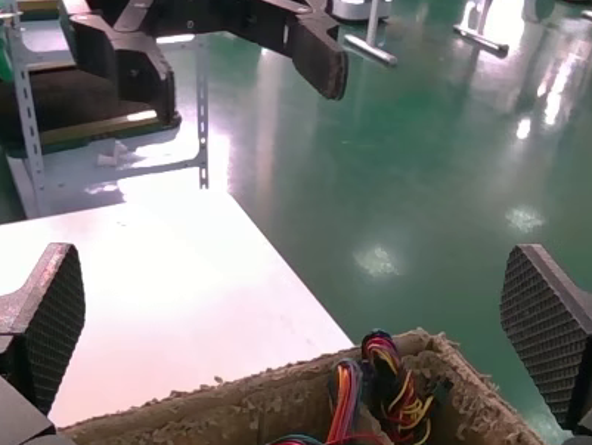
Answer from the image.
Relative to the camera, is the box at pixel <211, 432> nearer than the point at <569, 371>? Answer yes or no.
No
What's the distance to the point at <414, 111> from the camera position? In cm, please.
Approx. 313.2 cm
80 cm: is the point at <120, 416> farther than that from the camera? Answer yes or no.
No
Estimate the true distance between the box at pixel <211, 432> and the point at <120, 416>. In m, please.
Approx. 0.064 m
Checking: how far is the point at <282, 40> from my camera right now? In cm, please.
Approx. 33.9 cm
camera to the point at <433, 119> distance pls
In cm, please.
Approx. 308.0 cm
